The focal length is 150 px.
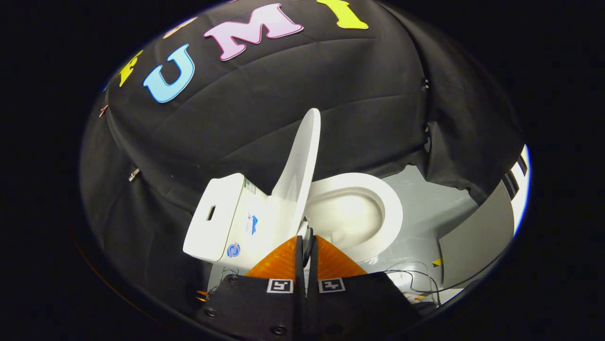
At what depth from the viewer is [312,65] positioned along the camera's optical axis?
47.3cm

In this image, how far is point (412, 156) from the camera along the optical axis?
3.109 ft

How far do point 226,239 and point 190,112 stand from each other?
2.144 ft

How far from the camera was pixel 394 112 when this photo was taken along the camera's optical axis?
67.3 cm

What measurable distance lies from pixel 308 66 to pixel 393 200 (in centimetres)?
66.1

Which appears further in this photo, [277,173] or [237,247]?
[277,173]

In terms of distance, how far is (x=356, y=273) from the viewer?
7.7 cm

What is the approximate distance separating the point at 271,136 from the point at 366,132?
1.613 feet

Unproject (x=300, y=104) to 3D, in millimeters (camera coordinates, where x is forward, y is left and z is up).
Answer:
(608, 24, 361)

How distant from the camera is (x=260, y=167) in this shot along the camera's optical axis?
822 millimetres

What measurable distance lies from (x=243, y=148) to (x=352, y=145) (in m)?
0.575

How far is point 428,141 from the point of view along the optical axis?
2.756 feet

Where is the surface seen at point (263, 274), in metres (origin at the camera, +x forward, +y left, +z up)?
(0.077, 0.027, -0.070)

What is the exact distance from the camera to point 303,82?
530 mm

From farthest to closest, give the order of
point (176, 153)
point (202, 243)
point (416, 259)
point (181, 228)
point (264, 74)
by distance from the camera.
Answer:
point (181, 228), point (176, 153), point (416, 259), point (264, 74), point (202, 243)

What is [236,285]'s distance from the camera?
0.183 ft

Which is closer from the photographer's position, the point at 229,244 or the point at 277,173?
the point at 229,244
